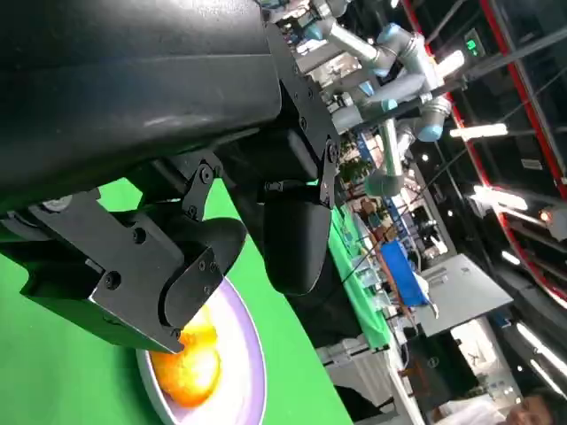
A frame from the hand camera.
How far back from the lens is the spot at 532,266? 5152 millimeters
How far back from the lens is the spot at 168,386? 268 millimeters
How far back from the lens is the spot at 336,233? 1150 millimeters
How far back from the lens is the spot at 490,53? 4654 millimeters
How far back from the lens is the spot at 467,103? 5316 millimeters
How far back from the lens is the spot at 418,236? 5963 millimeters
